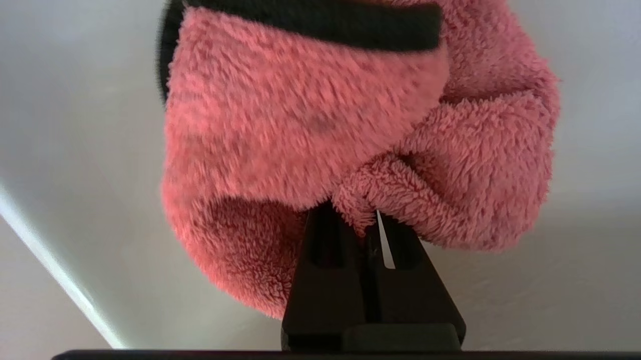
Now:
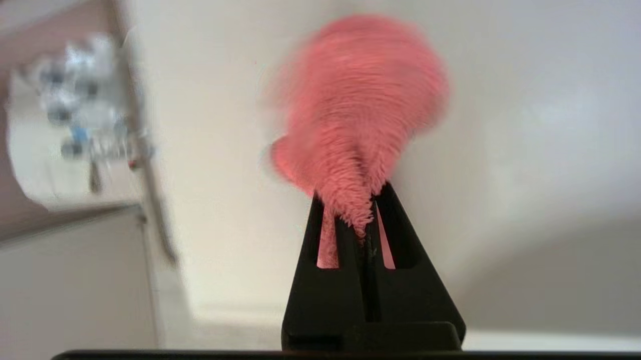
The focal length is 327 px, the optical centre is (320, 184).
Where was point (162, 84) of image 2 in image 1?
out of view
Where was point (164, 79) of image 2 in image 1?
out of view
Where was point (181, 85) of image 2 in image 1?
out of view
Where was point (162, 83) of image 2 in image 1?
out of view
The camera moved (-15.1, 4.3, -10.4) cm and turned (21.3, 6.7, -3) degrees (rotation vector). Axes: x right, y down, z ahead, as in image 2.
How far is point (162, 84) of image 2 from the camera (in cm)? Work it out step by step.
Match in image 1: out of view, so can't triangulate
Depth ≈ 29.7 cm
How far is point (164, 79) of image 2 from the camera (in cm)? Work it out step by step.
Match in image 1: out of view, so can't triangulate
Depth ≈ 29.5 cm
